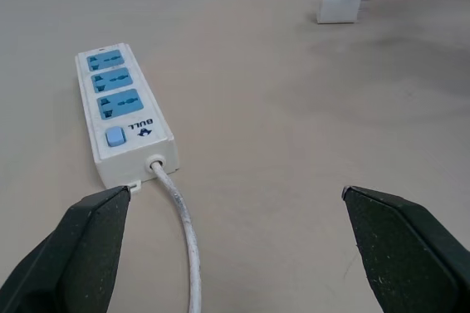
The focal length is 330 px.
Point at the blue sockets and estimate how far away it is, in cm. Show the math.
Position in the image: (113, 80)
Endpoints: (93, 85), (130, 75)
Size in pixels = √((130 − 93)² + (85 − 75)²) = 38 px
Physical size ≈ 3.2 cm
Depth = focal length × physical size / size in pixels = 330 × 3.2 / 38 = 27.8 cm
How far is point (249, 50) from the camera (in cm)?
36.1
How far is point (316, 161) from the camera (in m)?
0.242
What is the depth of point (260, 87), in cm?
31.1
